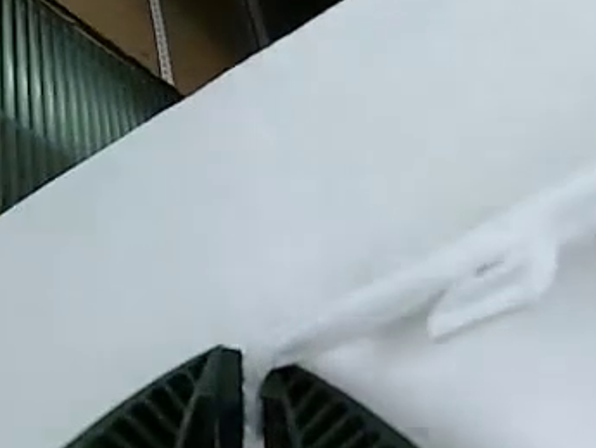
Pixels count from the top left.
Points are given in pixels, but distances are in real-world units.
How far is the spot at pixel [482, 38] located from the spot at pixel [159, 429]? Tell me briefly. Looks like 29.0 cm.
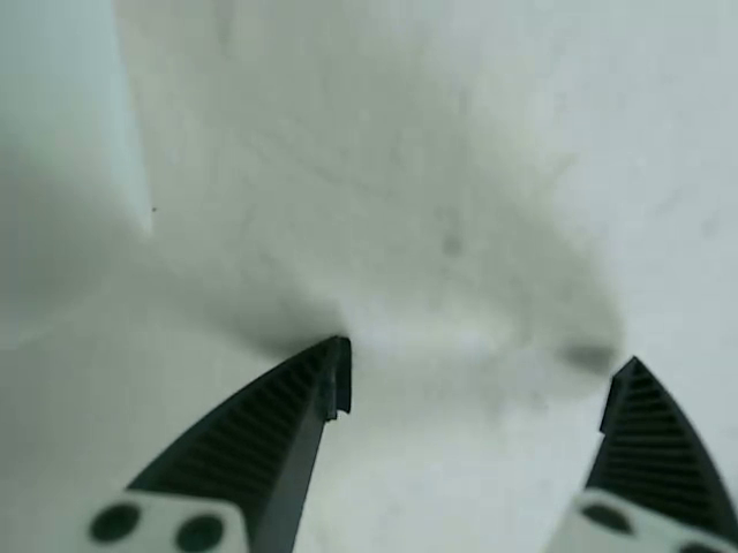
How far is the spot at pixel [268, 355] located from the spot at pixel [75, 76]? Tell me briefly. Looks like 7.2 cm.
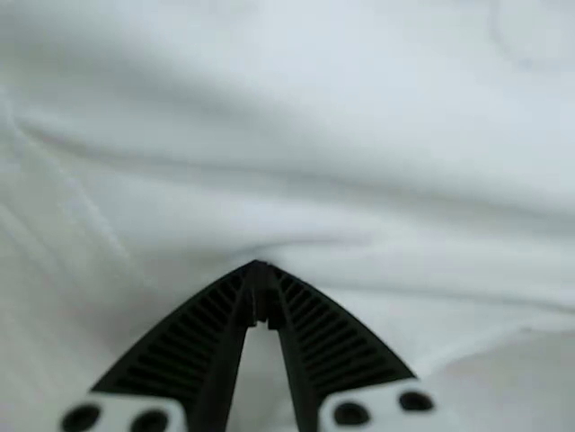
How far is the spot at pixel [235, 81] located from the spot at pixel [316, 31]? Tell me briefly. Looks like 2.5 cm.
